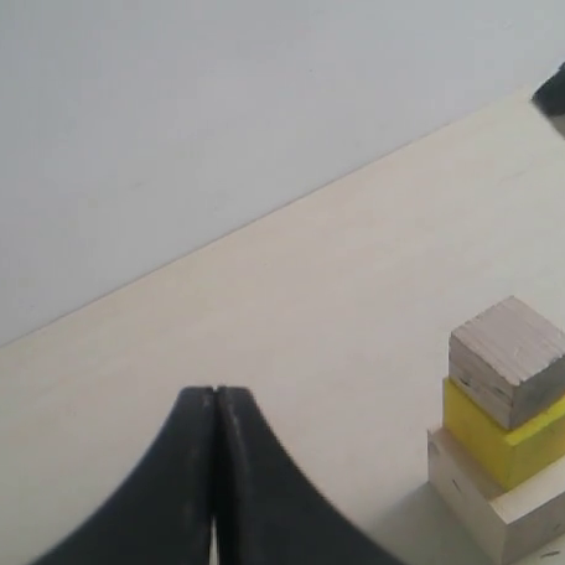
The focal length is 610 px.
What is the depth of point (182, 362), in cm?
65.5
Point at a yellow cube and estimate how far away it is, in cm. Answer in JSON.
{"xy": [512, 455], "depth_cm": 37.4}
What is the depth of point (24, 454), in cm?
62.2
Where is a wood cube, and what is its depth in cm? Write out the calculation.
Pixel: (512, 362)
Endpoints: (475, 400), (547, 321)
Apparent span = sqrt((547 - 475)^2 + (400 - 321)^2) = 107 px
Real span ≈ 6.4 cm
Depth = focal length * real span / apparent span = 610 * 6.4 / 107 = 36.5 cm
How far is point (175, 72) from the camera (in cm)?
63.4
